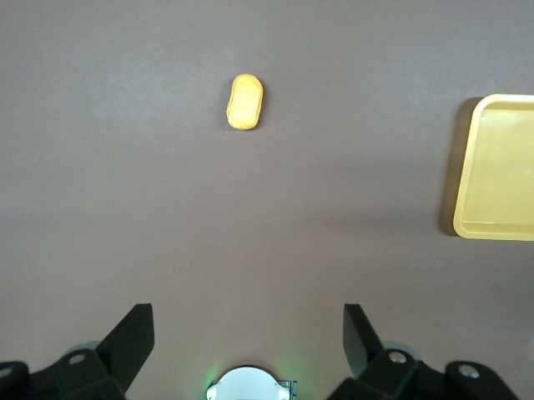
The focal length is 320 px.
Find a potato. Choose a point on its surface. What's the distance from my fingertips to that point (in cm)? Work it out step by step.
Where the fingertips would meet: at (249, 325), depth ≈ 16.4 cm
Potato: at (245, 102), depth ≈ 54.0 cm
Ahead = object depth - fingertip depth = 54.0 - 16.4 = 37.6 cm
Right of the fingertips ≈ -3.0 cm
Down from the fingertips ≈ -23.2 cm
Straight-line distance = √(ahead² + right² + down²) = √(37.6² + (-3.0)² + (-23.2)²) = 44.3 cm
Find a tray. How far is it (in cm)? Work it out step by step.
Position in the image: (501, 167)
Edge pixels: (493, 95), (493, 238)
Size in pixels = 238 - 95 = 143 px
Physical size ≈ 26.4 cm
Distance = focal length × physical size / size in pixels = 320 × 26.4 / 143 = 59.1 cm
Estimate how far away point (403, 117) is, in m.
0.59
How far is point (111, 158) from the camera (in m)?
0.62
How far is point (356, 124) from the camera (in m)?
0.59
